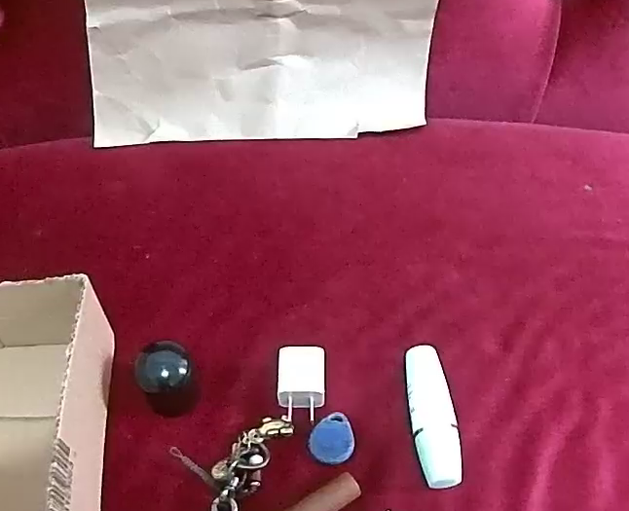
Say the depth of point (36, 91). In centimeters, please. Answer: Approx. 52.6 cm
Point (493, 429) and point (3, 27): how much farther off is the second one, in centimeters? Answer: Approx. 14.6 cm
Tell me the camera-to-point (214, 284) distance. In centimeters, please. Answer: Approx. 42.1 cm
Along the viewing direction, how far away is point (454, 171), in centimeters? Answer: Approx. 49.7 cm
